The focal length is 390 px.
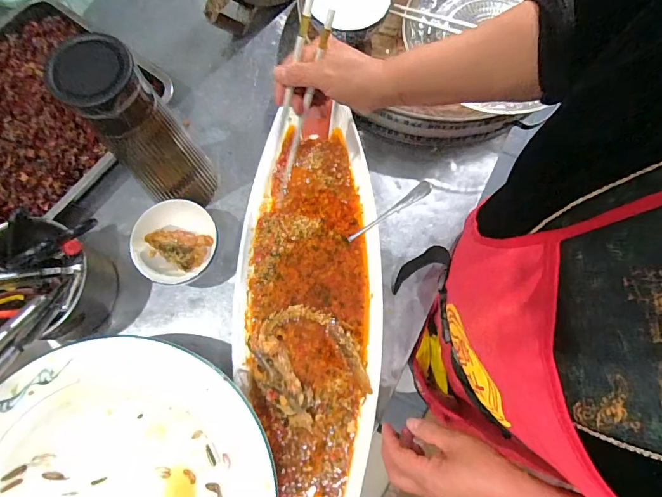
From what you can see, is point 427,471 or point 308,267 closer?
point 427,471

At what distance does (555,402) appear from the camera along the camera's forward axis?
231mm

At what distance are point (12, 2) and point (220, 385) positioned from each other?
150.3cm

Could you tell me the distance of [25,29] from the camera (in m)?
0.656

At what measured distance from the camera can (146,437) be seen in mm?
521

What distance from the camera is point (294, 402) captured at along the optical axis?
1.664 ft

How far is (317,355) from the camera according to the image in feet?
1.817

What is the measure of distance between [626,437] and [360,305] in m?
0.385

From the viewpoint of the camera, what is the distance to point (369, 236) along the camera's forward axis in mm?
583

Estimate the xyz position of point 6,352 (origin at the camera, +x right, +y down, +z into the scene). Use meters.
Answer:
(-0.371, 0.118, 0.450)

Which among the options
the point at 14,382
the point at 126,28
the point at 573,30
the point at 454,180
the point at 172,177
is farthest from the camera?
the point at 126,28

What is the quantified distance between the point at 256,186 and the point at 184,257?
148 mm

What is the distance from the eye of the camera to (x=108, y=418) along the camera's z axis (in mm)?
511

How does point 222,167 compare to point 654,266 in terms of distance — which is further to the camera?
point 222,167

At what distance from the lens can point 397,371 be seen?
0.567 m

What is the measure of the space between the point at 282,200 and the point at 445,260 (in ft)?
0.878

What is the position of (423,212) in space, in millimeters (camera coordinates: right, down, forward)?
(147, -58, 629)

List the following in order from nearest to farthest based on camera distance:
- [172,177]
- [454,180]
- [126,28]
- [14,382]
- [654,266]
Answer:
1. [654,266]
2. [14,382]
3. [172,177]
4. [454,180]
5. [126,28]

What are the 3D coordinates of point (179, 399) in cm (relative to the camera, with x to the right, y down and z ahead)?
(-19.3, 19.1, 50.1)

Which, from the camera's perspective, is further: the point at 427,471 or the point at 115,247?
the point at 115,247

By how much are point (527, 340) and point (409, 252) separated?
36.9cm

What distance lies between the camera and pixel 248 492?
0.465 meters

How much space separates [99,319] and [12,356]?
119 millimetres
